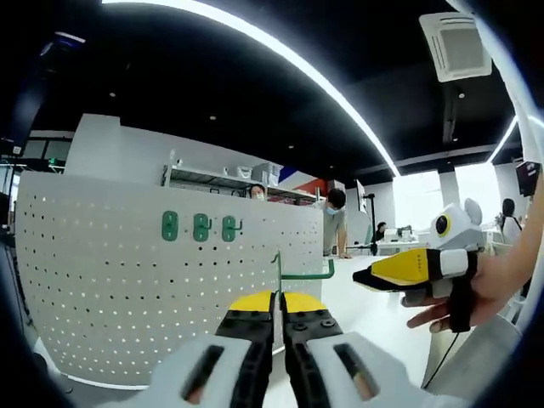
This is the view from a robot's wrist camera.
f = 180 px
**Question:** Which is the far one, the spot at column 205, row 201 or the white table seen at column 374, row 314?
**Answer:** white table seen at column 374, row 314

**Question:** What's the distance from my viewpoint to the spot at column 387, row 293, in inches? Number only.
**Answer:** 25.3

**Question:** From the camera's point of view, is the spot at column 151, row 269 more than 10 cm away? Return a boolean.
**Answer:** true

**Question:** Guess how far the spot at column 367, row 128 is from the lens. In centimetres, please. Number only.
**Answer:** 248.3

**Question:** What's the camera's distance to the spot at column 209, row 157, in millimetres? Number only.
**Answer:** 2856

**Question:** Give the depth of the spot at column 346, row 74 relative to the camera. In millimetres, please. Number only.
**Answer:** 1679

